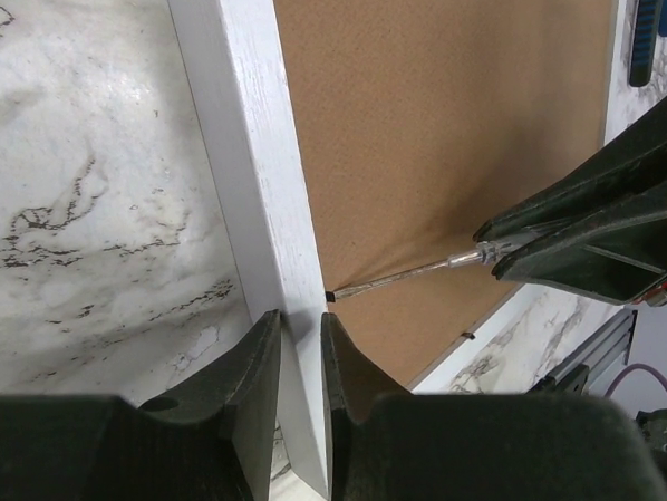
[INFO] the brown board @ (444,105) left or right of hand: right
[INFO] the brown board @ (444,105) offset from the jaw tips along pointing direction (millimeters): 104
